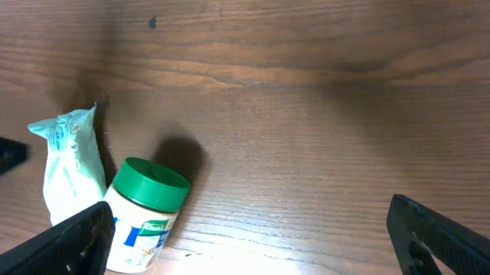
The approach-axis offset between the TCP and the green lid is 11.2 cm.
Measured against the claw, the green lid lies left.
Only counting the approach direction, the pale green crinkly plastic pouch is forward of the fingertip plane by 15.8 cm.
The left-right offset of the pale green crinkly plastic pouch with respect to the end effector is 18.0 cm left.
